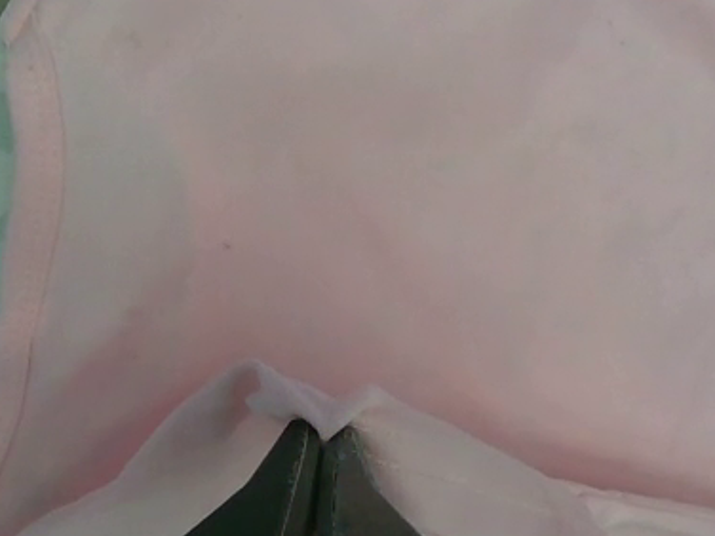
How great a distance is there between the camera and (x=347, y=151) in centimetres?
27.2

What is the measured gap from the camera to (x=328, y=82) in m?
0.266

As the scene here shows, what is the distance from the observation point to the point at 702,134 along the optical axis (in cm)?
33.6

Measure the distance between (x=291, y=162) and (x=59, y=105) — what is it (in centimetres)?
7.7

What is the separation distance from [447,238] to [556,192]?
54 mm

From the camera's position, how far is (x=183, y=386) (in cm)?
25.9

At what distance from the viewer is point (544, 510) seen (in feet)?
1.041

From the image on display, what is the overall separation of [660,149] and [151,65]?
0.218m

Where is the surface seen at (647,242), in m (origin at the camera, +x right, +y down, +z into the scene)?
(0.130, -0.011, 0.331)

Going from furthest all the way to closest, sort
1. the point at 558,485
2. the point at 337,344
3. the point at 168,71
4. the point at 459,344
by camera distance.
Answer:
the point at 558,485 → the point at 459,344 → the point at 337,344 → the point at 168,71

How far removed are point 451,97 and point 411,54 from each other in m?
0.023

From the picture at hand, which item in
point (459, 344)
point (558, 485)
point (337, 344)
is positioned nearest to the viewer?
point (337, 344)

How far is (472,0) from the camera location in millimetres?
284

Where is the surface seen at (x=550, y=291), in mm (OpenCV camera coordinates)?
(82, 10, 314)

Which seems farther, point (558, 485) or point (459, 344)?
point (558, 485)

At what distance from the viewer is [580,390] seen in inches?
12.87

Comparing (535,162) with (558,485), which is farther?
(558,485)

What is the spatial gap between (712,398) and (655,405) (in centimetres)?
3.7

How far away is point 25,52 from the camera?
9.00 inches

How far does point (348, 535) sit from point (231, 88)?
0.196 meters

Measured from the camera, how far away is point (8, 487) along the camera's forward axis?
24.0 centimetres

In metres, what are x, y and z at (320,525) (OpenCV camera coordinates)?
(-0.005, 0.032, 0.092)

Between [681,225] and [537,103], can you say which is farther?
[681,225]
